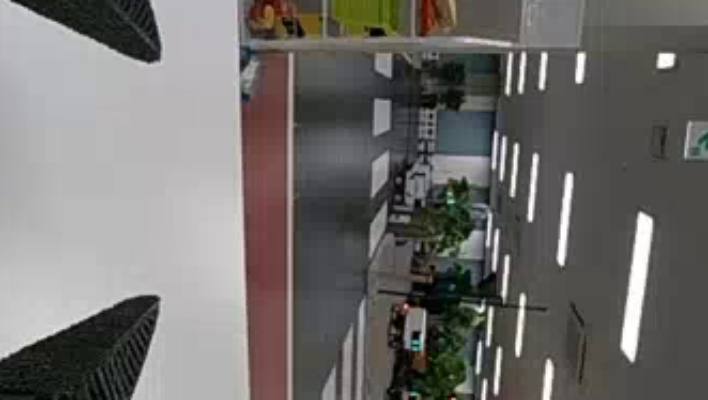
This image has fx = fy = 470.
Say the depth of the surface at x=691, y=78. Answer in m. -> 3.2
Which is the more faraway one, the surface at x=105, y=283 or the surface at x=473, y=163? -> surface at x=473, y=163
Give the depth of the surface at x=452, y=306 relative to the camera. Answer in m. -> 7.8
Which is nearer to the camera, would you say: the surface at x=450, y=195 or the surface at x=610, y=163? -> surface at x=610, y=163
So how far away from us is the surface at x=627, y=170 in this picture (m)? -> 4.3
